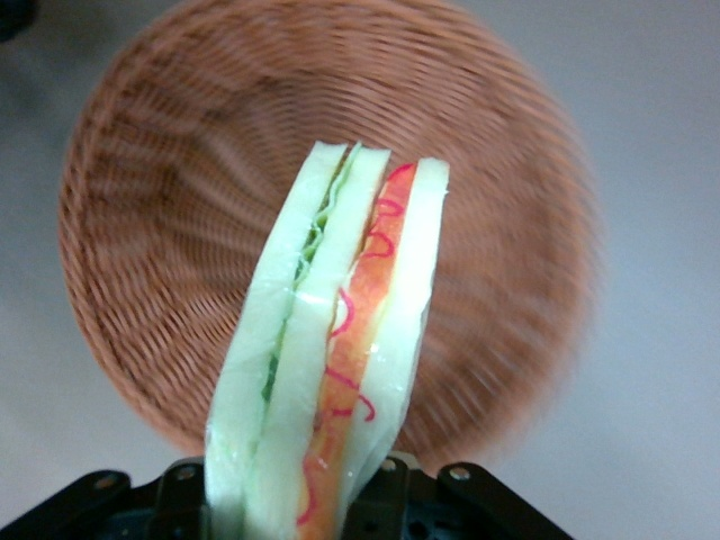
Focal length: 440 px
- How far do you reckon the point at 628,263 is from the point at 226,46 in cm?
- 27.1 centimeters
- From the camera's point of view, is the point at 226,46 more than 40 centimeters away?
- nope
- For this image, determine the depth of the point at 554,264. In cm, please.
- 24.7 centimeters
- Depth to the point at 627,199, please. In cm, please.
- 26.4 centimeters
